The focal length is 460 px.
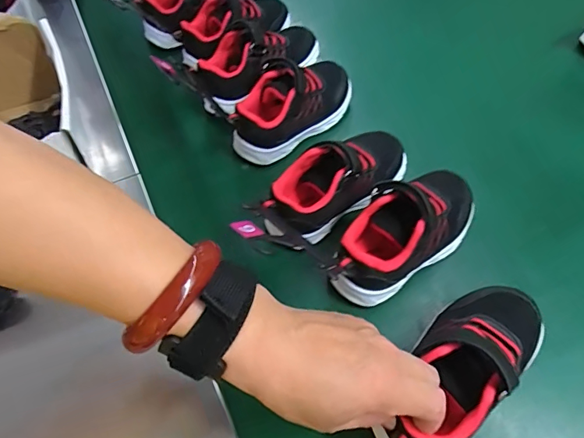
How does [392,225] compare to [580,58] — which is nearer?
[392,225]

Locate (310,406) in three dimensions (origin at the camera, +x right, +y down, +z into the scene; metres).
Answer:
(0.009, 0.098, 0.238)

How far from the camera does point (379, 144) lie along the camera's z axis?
0.439 m

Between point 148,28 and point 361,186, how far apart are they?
1.158 feet

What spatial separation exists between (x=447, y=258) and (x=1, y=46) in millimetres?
488

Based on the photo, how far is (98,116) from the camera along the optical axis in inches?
20.44

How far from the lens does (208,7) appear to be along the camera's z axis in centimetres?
53.1

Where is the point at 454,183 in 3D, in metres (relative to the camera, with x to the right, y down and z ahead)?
(0.148, -0.032, 0.414)

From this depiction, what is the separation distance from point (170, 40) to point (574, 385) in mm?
559

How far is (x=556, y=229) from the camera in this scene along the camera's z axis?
43.5 cm

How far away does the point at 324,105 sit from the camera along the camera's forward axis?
0.483 metres

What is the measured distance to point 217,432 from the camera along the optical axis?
17.94 inches

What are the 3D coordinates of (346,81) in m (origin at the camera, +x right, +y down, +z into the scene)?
(0.060, -0.152, 0.505)

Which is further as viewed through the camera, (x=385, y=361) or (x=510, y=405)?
(x=510, y=405)

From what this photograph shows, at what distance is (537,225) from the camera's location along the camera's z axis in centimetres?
43.8

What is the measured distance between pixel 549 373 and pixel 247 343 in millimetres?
263

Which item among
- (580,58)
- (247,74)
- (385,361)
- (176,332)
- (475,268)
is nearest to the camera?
(176,332)

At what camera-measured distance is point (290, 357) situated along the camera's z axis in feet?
0.780

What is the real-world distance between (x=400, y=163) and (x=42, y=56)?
1.279 ft

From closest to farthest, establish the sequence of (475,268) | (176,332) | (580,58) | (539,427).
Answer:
(176,332)
(539,427)
(475,268)
(580,58)

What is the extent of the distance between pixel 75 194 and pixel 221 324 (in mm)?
91

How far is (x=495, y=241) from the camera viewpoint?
1.396 ft

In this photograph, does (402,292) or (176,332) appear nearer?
(176,332)
